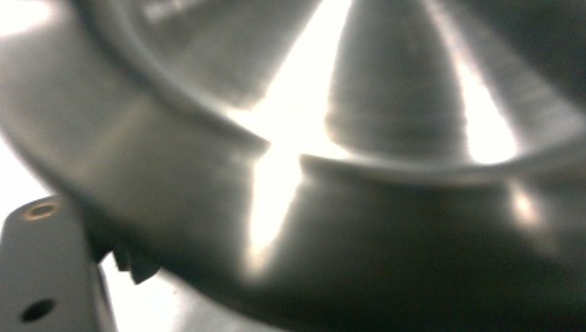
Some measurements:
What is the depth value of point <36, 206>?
7 centimetres
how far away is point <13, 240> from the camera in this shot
6 centimetres
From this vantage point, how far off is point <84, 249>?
6 centimetres
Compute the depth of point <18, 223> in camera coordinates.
6 centimetres
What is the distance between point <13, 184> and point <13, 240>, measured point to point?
8 centimetres
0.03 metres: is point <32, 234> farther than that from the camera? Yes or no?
Yes
